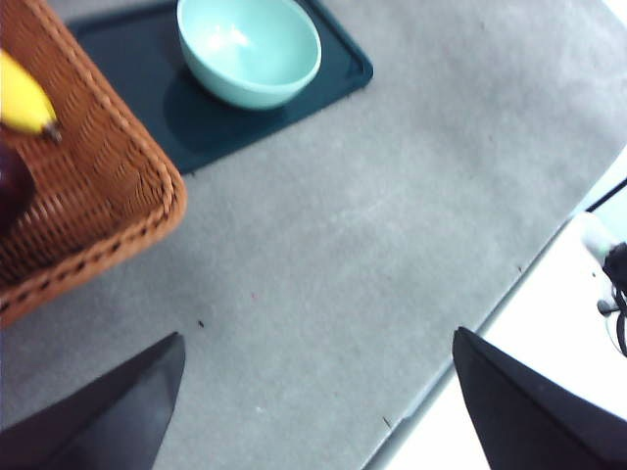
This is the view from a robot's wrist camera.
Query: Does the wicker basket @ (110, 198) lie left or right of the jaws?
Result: Left
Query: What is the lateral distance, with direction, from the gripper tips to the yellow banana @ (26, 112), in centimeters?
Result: 18.7 cm to the left
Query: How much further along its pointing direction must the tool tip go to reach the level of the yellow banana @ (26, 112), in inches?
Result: 7.4 in
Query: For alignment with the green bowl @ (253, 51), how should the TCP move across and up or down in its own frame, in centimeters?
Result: 6.6 cm to the left, 8.7 cm up
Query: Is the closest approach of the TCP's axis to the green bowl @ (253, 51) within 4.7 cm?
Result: No
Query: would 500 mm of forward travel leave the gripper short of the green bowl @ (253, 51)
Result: No
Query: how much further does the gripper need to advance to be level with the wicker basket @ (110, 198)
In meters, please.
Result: 0.201 m
